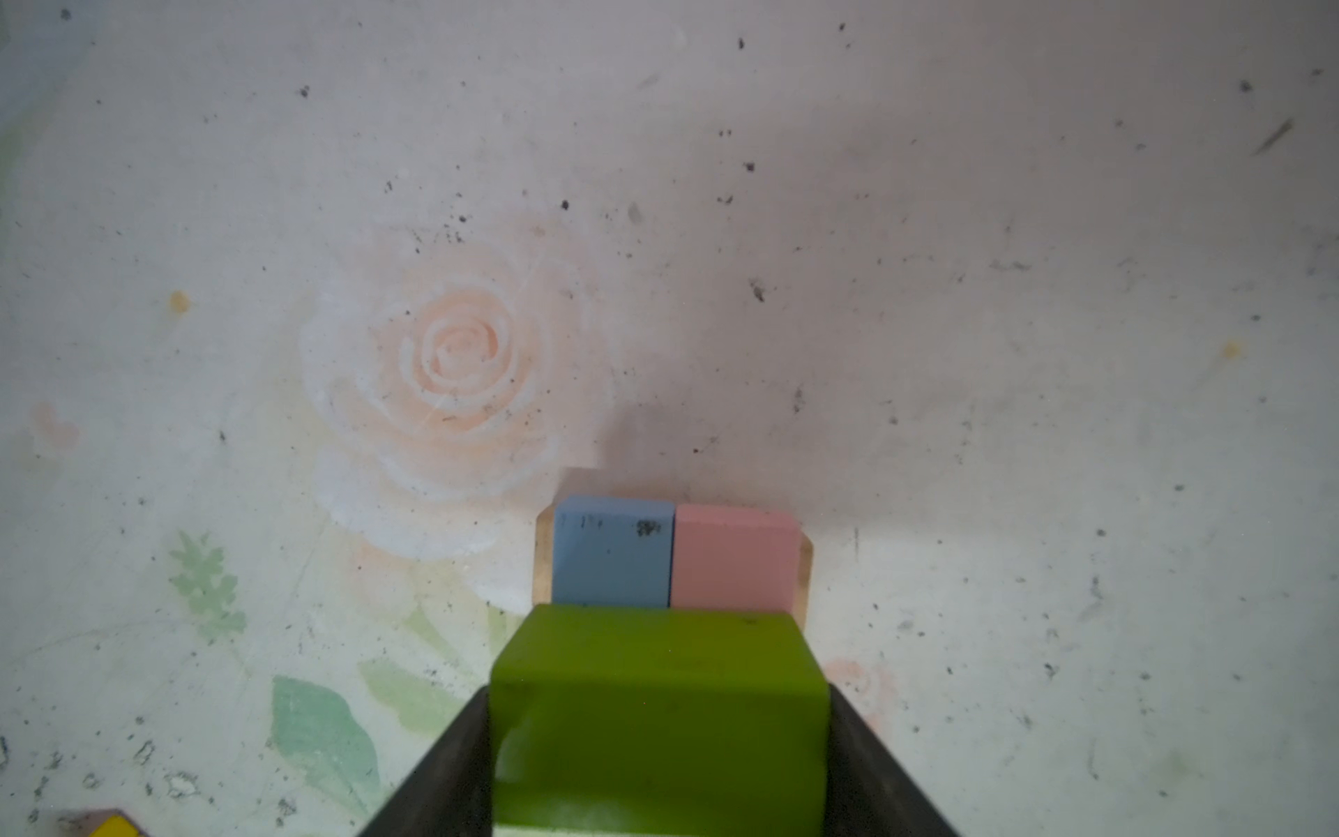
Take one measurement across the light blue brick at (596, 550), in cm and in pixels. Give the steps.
True size ≈ 2.8 cm
Edges: (552, 548), (671, 555)
Apparent size = √((671 - 552)² + (555 - 548)²) = 119 px
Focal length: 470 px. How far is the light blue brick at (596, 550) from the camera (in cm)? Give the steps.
Depth = focal length · true size / apparent size = 470 · 2.8 / 119 = 11.1 cm
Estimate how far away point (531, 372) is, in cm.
13.7
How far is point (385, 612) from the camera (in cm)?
14.9
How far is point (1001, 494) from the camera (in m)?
0.133
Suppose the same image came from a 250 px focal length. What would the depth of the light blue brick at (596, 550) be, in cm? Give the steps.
Depth = focal length · true size / apparent size = 250 · 2.8 / 119 = 5.9 cm
